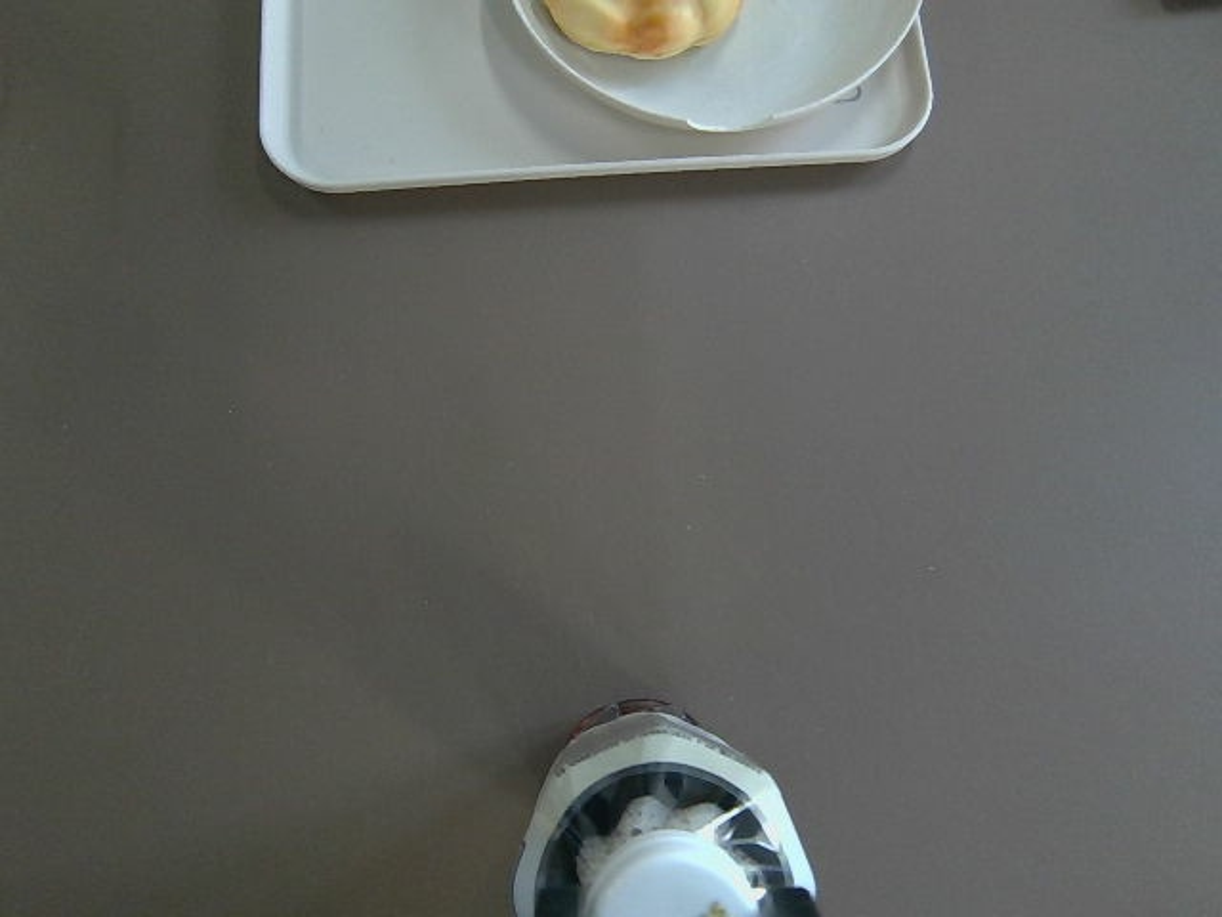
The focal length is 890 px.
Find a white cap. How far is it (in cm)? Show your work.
Location: (669, 883)
Edges: (598, 873), (743, 873)
Span in pixels = 743 - 598 = 145 px
Actual span: about 2.9 cm
Depth = focal length * actual span / span in pixels = 890 * 2.9 / 145 = 17.8 cm
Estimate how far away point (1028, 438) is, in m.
0.379
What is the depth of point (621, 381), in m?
0.383
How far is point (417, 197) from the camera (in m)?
0.402
